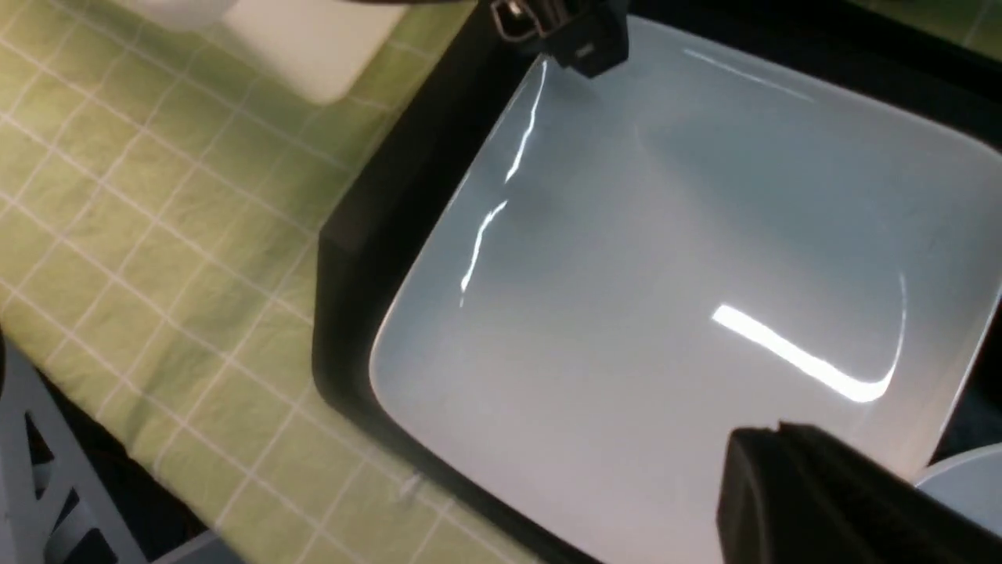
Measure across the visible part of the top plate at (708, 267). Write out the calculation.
Actual size ≈ 24.3 cm
Edges: (449, 206), (947, 417)
Size in pixels = √((947 - 449)² + (417 - 206)²) = 541 px
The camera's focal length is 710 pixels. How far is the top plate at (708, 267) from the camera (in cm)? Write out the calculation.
Distance = focal length · actual size / size in pixels = 710 · 24.3 / 541 = 31.9 cm
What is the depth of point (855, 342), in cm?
31.5
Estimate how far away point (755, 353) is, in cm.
32.3
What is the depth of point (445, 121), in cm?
36.4
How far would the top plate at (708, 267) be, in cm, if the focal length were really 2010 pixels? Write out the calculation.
Distance = focal length · actual size / size in pixels = 2010 · 24.3 / 541 = 90.3 cm
